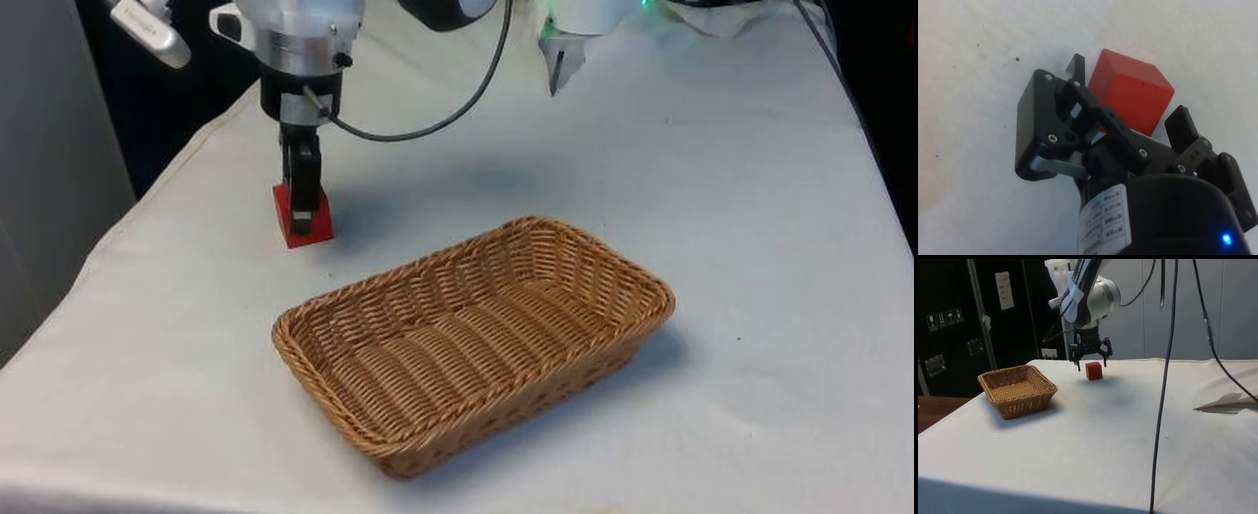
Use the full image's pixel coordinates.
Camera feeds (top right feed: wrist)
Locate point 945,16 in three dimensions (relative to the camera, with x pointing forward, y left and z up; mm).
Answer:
(231, 102, 82)

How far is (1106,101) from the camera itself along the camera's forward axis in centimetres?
22.4

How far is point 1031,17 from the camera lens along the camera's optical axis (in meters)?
0.24

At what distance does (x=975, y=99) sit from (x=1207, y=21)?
19.9cm

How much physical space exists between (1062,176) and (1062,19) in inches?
5.99

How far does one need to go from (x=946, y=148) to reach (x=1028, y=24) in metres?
0.13

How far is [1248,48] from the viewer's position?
28.2cm

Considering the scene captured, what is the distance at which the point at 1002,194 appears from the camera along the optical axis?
0.32 m

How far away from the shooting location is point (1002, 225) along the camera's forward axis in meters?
0.35

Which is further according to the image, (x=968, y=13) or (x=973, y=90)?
(x=973, y=90)

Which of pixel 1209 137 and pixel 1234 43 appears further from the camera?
pixel 1209 137

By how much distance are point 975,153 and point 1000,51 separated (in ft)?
0.33

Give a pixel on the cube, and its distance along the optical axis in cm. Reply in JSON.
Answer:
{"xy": [1130, 95], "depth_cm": 22.6}

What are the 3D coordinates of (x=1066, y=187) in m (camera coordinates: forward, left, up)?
(0.334, 0.023, -0.056)

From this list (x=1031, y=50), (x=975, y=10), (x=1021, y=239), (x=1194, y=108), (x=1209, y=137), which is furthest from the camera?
(x=1021, y=239)

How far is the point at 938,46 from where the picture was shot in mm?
241

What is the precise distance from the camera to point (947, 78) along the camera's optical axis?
254mm

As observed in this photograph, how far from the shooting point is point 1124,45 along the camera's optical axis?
0.863 feet
